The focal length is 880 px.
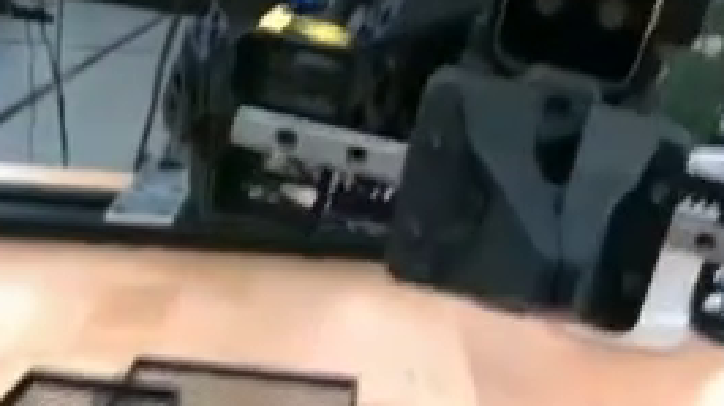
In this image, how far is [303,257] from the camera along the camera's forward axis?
0.666 metres

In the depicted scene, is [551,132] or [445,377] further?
[445,377]

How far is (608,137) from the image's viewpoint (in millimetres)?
220

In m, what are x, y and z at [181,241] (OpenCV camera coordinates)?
(-0.132, 0.030, 0.666)

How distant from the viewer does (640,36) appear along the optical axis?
25.3cm

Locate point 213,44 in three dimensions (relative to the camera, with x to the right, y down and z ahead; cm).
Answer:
(-9.7, -10.3, 61.4)

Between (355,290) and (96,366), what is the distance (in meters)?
0.189

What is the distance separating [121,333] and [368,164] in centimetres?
33.2

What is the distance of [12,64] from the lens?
510.0cm

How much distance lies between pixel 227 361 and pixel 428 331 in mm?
132

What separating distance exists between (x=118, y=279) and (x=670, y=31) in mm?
452

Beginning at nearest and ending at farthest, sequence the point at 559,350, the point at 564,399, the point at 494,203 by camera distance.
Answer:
the point at 494,203, the point at 564,399, the point at 559,350

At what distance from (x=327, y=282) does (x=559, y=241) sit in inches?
17.85

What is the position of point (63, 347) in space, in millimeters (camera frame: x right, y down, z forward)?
(-171, 84, 518)

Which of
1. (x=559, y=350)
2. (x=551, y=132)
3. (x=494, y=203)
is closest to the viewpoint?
(x=494, y=203)

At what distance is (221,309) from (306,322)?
0.056 metres

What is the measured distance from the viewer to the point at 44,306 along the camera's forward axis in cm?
56.6

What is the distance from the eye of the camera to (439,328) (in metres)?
0.570

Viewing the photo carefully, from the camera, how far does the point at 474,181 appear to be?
0.746 ft

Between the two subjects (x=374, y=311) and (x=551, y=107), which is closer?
(x=551, y=107)

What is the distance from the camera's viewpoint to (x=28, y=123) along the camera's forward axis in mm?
4021

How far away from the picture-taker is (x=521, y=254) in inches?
7.37
